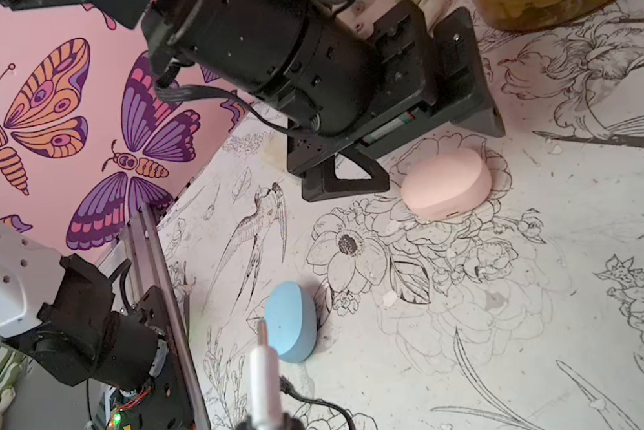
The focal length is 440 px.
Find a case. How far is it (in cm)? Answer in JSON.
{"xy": [444, 184], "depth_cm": 30.6}
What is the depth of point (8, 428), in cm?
64.5
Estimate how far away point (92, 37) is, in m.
0.618
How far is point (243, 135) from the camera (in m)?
0.619
